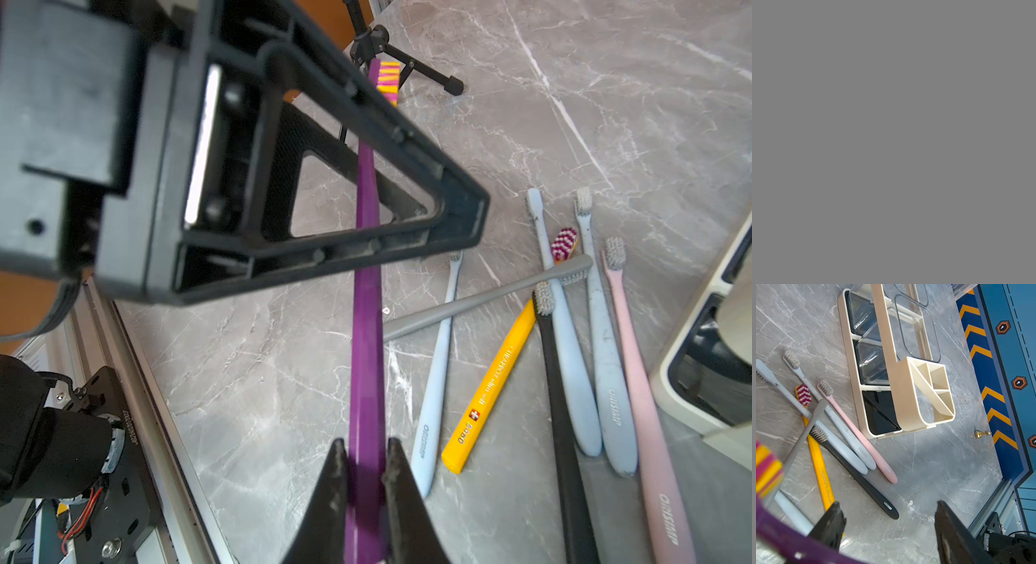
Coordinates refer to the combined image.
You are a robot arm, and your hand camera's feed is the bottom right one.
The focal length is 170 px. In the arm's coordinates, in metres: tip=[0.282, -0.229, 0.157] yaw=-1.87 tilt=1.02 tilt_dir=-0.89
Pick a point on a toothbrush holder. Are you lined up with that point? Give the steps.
Toothbrush holder: pixel (904, 390)
Going straight down, the gripper lands at: (805, 492)
Gap right in the picture ≈ 0.055 m
Gap up in the picture ≈ 0.100 m
Picture right, in the arm's axes = (cos(yaw), sin(yaw)) = (cos(-1.87), sin(-1.87)) = (-0.295, -0.956)
Picture up, in the arm's axes = (-sin(yaw), cos(yaw)) = (0.956, -0.295)
Move = gap right * picture right + gap up * picture up = 0.055 * (-0.295, -0.956) + 0.100 * (0.956, -0.295) = (0.079, -0.082) m
New position = tip + move = (0.282, -0.229) + (0.079, -0.082) = (0.361, -0.311) m
Length of the move = sqrt(0.079^2 + (-0.082)^2) = 0.114 m
Lined up (within 0.02 m)? 0.114 >= 0.02, so no
